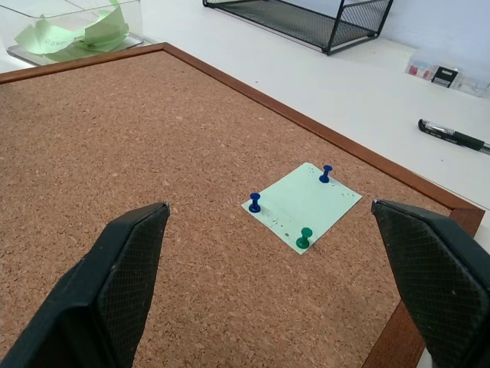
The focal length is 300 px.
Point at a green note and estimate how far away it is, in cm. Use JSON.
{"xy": [302, 206], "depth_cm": 20.3}
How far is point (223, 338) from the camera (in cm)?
13.6
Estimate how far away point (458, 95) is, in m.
0.409
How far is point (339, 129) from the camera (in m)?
0.307
